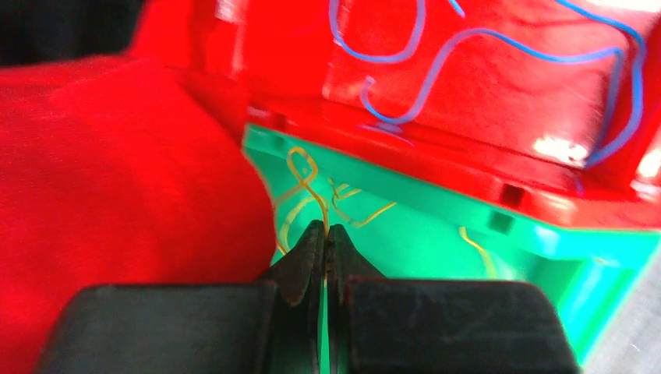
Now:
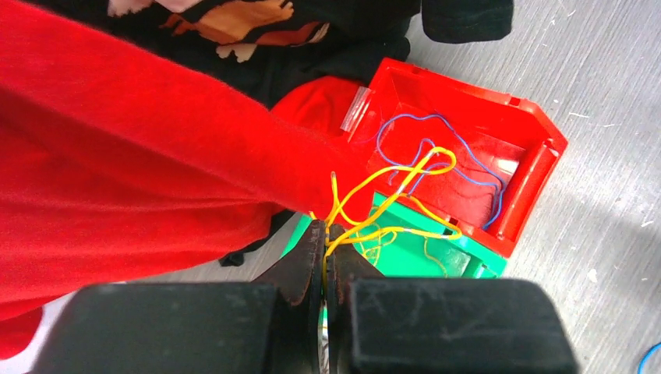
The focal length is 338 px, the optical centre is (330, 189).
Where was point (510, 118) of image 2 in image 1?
out of view
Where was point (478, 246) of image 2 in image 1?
[587, 237]
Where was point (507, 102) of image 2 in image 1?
out of view
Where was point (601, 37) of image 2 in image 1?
out of view
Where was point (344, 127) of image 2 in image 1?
[221, 13]
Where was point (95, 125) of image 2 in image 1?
moved
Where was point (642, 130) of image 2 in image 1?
out of view
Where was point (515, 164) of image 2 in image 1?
out of view
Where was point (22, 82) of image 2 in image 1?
moved
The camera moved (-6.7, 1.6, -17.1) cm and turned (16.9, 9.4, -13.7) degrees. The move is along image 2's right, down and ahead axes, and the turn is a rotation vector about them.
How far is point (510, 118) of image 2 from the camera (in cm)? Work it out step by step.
Match in image 1: out of view, so can't triangulate
Depth by eye ≈ 29.4 cm
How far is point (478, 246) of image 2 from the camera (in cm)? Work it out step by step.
Match in image 1: (587, 237)
Lens distortion: small
With the camera's turn undone = (587, 237) rotated by (-16.9, -9.4, 13.7) degrees = (502, 391)
Parallax in y = 391 − 246 = 145 px
Pixels from centre = 391 − 189 = 202 px
Depth = (focal length × move down − pixels from centre × move ahead) ÷ parallax = (338 × 1.6 − 202 × (-17.1)) ÷ 145 = (540.8 − (-3454.2)) ÷ 145 = 3995 ÷ 145 = 27.6 cm
